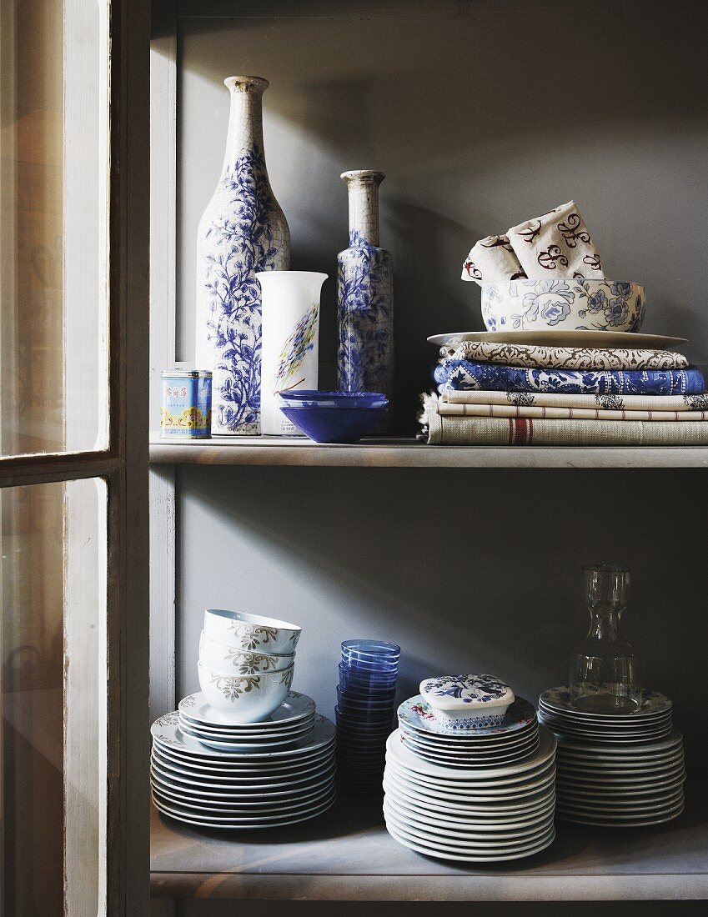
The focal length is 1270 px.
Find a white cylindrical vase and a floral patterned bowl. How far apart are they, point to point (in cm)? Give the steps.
White cylindrical vase: pixel (287, 340), depth ≈ 167.4 cm
Floral patterned bowl: pixel (562, 304), depth ≈ 165.7 cm
Offset across the image ≈ 36.3 cm
Depth offset = 167.4 - 165.7 = 1.7 cm
Straight-line distance = √(offset across the image² + depth offset²) = √(36.3² + 1.7²) = 36.3 cm
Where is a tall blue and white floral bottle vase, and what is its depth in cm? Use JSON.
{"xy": [237, 263], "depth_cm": 170.7}
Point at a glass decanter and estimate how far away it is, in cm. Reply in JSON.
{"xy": [606, 648], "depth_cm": 174.4}
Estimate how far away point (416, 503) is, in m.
1.874
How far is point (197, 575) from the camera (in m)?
1.887
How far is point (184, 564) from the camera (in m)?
1.887
